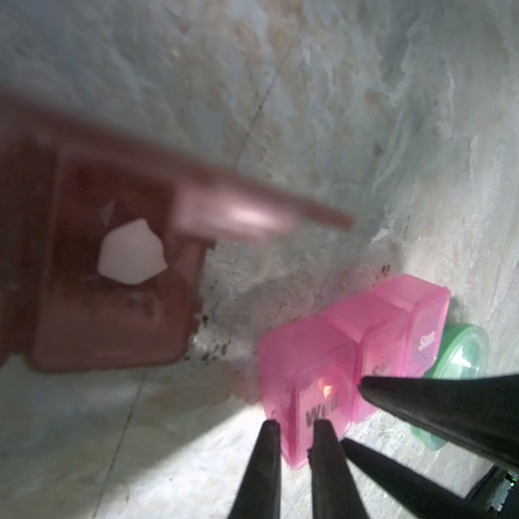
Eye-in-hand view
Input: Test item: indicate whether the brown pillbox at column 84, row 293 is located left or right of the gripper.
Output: Left
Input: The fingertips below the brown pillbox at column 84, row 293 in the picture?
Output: Yes
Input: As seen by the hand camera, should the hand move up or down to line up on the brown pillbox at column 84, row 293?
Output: Up
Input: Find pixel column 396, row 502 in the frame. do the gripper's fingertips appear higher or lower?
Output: Higher
